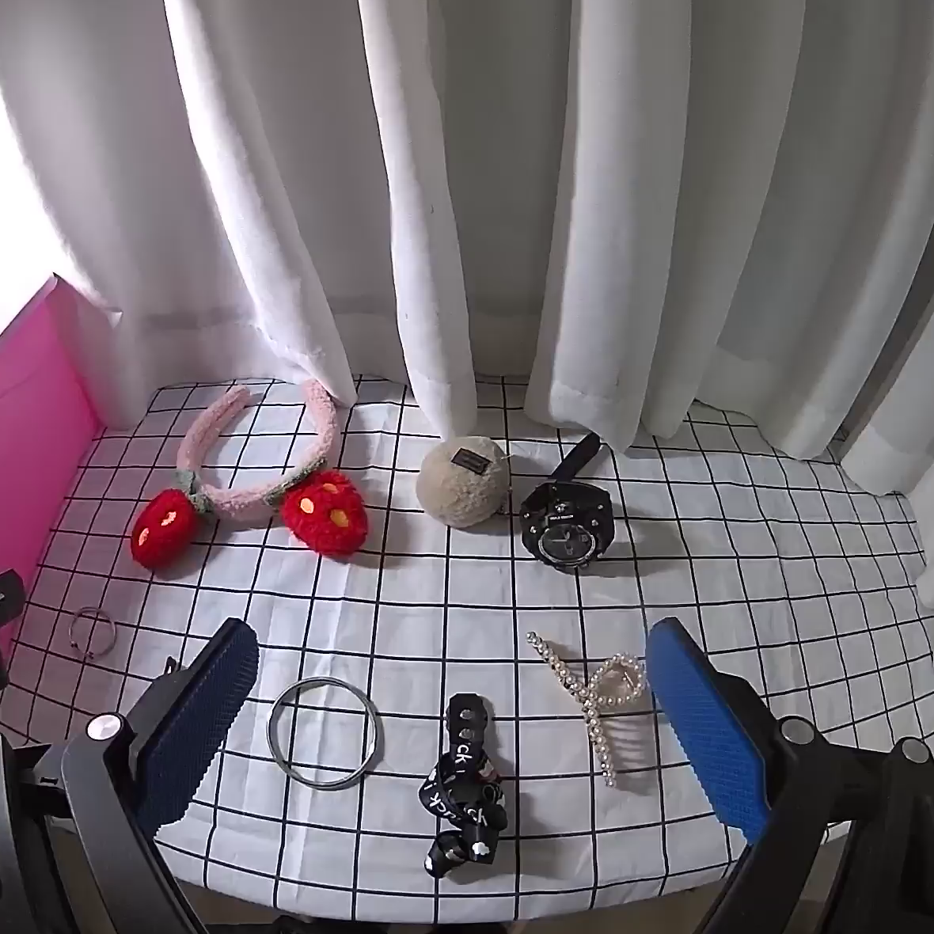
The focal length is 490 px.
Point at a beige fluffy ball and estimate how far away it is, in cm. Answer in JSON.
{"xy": [464, 484], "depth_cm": 34.4}
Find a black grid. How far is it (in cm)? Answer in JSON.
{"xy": [727, 563], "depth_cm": 34.7}
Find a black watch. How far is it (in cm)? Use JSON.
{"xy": [565, 527], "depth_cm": 32.0}
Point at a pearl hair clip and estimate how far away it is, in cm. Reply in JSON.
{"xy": [597, 693], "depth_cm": 29.1}
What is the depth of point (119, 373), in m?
0.391
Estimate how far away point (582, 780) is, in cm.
25.8
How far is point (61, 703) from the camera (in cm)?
26.5
